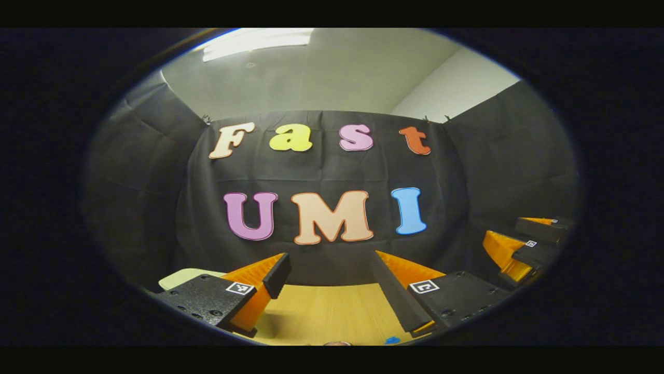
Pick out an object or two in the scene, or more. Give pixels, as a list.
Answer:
- pale bin (181, 278)
- wooden table (332, 317)

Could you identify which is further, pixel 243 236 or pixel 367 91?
pixel 367 91

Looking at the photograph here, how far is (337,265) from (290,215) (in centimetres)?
34.6

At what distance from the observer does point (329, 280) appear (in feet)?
2.263

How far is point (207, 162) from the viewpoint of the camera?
802 mm

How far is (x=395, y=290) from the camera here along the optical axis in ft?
0.260

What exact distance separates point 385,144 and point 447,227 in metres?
0.630

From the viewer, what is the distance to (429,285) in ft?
0.213

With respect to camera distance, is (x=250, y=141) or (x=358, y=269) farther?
(x=250, y=141)

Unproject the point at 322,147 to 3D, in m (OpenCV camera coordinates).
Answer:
(-0.053, -0.261, 0.876)

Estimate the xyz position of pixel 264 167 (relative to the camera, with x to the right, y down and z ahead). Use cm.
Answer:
(-35.7, -13.1, 80.4)

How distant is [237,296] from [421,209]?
0.826 metres

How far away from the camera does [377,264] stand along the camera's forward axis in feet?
0.406

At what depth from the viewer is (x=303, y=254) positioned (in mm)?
689

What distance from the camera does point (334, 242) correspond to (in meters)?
0.696

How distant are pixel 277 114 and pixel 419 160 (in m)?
0.993

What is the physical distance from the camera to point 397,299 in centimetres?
7.2

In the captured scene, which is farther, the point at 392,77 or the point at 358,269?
the point at 392,77
